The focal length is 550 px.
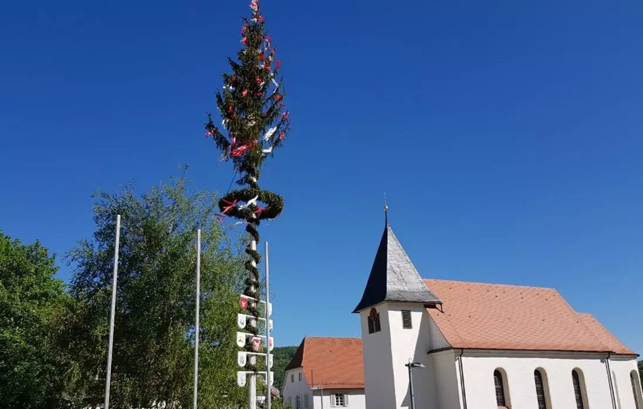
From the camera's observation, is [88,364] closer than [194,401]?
No

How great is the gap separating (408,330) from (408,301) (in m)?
1.73

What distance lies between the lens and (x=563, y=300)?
41.3m

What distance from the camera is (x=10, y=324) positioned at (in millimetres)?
31469

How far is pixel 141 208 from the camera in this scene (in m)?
24.6

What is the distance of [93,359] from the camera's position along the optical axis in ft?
74.0

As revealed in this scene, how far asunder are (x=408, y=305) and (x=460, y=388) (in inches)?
219

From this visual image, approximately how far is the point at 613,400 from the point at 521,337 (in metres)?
7.84

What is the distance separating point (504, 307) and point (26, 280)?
1221 inches

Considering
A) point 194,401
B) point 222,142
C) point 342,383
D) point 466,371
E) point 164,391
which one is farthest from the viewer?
point 342,383

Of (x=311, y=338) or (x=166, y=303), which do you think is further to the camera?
(x=311, y=338)

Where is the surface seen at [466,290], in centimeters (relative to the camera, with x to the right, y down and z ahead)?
(983, 586, 3753)

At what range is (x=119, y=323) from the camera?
75.1 ft

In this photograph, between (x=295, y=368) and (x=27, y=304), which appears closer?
(x=27, y=304)

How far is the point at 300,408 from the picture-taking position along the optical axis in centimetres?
4897

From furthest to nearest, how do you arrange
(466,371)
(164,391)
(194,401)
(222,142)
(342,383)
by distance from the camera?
(342,383), (466,371), (164,391), (222,142), (194,401)

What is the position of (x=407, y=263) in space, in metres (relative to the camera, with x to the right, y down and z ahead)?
(5.62, 3.84, 36.12)

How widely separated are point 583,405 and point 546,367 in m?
3.89

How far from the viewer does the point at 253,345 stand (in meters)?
15.2

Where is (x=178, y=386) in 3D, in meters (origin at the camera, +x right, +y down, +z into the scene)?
(-5.80, 7.41, 22.42)

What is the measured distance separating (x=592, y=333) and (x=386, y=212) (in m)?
16.6

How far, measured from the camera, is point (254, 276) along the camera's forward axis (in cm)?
1600

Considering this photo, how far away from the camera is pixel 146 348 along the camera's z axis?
22.5m
